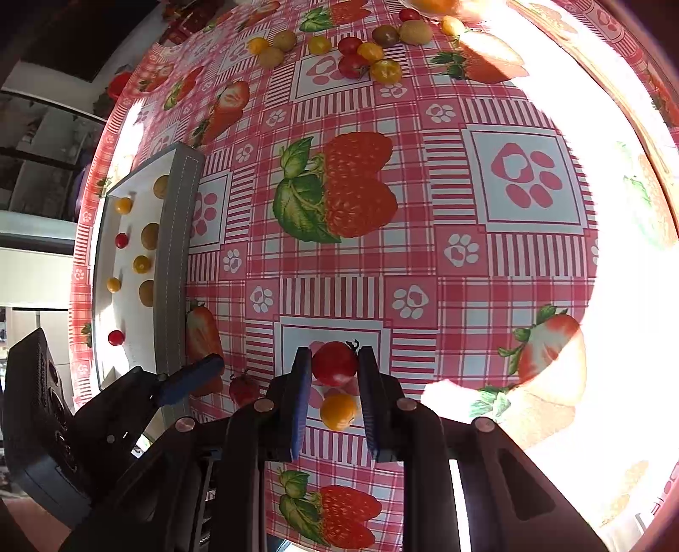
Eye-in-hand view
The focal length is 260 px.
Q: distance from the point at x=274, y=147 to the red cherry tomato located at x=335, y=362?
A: The distance separating the point at x=274, y=147 and the red cherry tomato located at x=335, y=362 is roughly 16.4 centimeters.
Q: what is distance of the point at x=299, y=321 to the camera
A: The point at x=299, y=321 appears at a camera distance of 16.2 centimeters.
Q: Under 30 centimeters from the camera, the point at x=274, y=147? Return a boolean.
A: true
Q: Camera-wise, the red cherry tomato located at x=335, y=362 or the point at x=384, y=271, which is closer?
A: Weighing the red cherry tomato located at x=335, y=362 against the point at x=384, y=271 for camera distance, the nearer is the red cherry tomato located at x=335, y=362.
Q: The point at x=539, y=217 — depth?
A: From where the picture was taken, the point at x=539, y=217 is about 10.9 centimeters away.
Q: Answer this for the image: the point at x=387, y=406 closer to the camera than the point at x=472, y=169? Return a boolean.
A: true
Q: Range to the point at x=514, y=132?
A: Along the camera's viewing axis, the point at x=514, y=132 is 11.3 centimeters out.
